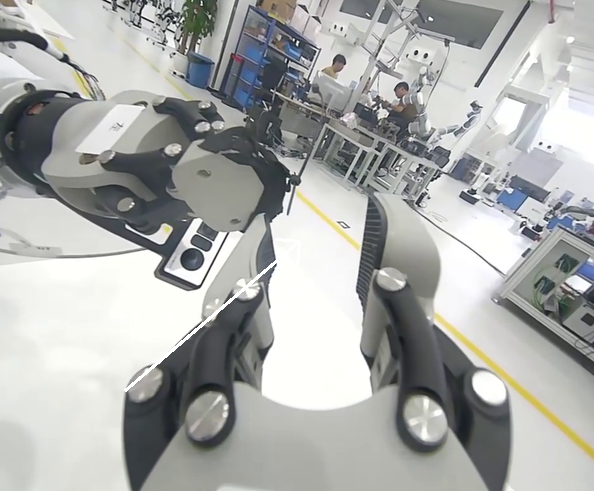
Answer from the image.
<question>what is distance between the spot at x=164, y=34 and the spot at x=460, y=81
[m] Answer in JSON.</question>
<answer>{"estimate_m": 5.62}</answer>
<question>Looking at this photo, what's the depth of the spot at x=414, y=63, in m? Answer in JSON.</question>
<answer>{"estimate_m": 3.71}</answer>
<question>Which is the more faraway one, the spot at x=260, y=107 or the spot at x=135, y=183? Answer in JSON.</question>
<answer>{"estimate": "spot at x=260, y=107"}</answer>
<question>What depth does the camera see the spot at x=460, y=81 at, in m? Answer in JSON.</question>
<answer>{"estimate_m": 4.85}</answer>
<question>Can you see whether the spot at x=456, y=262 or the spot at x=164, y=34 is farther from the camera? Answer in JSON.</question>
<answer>{"estimate": "spot at x=164, y=34"}</answer>
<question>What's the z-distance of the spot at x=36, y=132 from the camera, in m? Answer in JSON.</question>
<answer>{"estimate_m": 0.16}</answer>
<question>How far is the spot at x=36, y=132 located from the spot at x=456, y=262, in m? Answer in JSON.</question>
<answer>{"estimate_m": 3.68}</answer>
